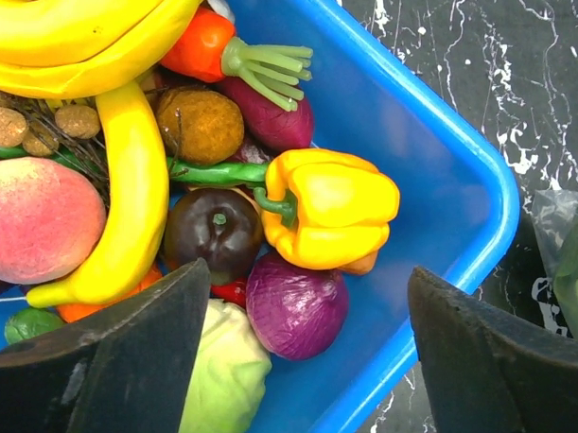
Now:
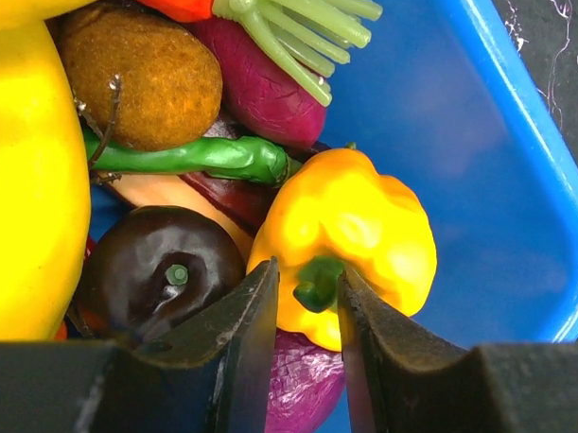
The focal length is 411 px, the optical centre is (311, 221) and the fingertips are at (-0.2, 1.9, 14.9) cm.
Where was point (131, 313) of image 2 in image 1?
[198, 247]
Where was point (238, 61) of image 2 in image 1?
[247, 102]
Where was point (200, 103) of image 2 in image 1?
[229, 133]
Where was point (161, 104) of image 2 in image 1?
[207, 140]
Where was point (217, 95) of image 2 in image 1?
[239, 126]
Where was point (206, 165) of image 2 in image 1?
[244, 180]
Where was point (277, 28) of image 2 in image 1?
[258, 75]
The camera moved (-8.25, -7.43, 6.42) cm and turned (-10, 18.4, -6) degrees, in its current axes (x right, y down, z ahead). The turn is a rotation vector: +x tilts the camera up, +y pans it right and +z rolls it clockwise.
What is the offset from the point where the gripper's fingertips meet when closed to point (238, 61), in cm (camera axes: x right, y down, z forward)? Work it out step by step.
Match in image 1: (247, 102)
Lens distortion: small
Without the rotation = (247, 102) rotated by (10, -18.4, 6) degrees = (108, -15)
Disparity in x = 108 - 238 = -130 px
Pixels from centre = 108 - 311 = -203 px
Depth = (focal length * move right - pixels from centre * move ahead) / disparity = (411 * (-8.25) - (-203) * 6.42) / (-130) = (-3390.75 - (-1303.26)) / (-130) = -2087.49 / (-130) = 16.1 cm
Right of the camera = (x - centre x) * depth / focal length = (238 - 311) * 16.1 / 411 = -2.9 cm
Down from the camera = (y - centre y) * depth / focal length = (61 - 221) * 16.1 / 411 = -6.3 cm
Offset = (right, down, depth) - fingertips = (-2.9, -6.3, 16.1) - (-0.2, 1.9, 14.9) = (-2.7, -8.2, 1.2) cm
Between the fingers? no
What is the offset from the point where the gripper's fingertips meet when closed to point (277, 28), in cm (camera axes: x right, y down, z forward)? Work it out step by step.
Match in image 1: (258, 75)
Lens distortion: small
Without the rotation = (258, 75) rotated by (10, -18.4, 6) degrees = (125, -46)
Disparity in x = 125 - 277 = -152 px
Pixels from centre = 125 - 311 = -186 px
Depth = (focal length * move right - pixels from centre * move ahead) / disparity = (411 * (-8.25) - (-186) * 6.42) / (-152) = (-3390.75 - (-1194.12)) / (-152) = -2196.63 / (-152) = 14.5 cm
Right of the camera = (x - centre x) * depth / focal length = (277 - 311) * 14.5 / 411 = -1.2 cm
Down from the camera = (y - centre y) * depth / focal length = (28 - 221) * 14.5 / 411 = -6.8 cm
Offset = (right, down, depth) - fingertips = (-1.2, -6.8, 14.5) - (-0.2, 1.9, 14.9) = (-1.0, -8.7, -0.4) cm
Between the fingers? no
